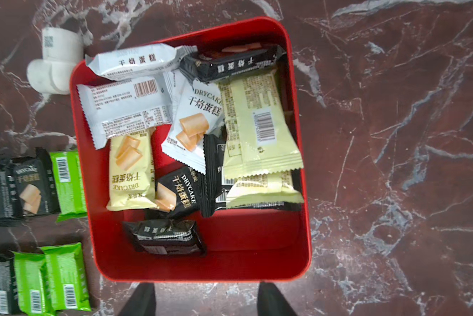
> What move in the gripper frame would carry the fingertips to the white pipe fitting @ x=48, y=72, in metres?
Move 0.161 m to the left, 0.051 m up and 0.189 m forward.
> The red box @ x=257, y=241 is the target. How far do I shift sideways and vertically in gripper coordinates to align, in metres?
The alignment correction needed for the red box @ x=257, y=241 in the tool frame is 0.050 m to the right and 0.088 m down.
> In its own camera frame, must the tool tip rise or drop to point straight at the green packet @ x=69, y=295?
In the picture, down.
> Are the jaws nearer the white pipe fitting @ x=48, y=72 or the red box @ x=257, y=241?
The red box.
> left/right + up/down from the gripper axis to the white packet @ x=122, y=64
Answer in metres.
In the gripper frame, pointing the fingers straight at the white packet @ x=122, y=64 calls for a shift of 0.066 m to the left and 0.064 m up.
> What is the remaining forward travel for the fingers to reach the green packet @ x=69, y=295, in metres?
The green packet @ x=69, y=295: 0.121 m.
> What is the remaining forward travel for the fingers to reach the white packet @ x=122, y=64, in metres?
Close to 0.133 m.
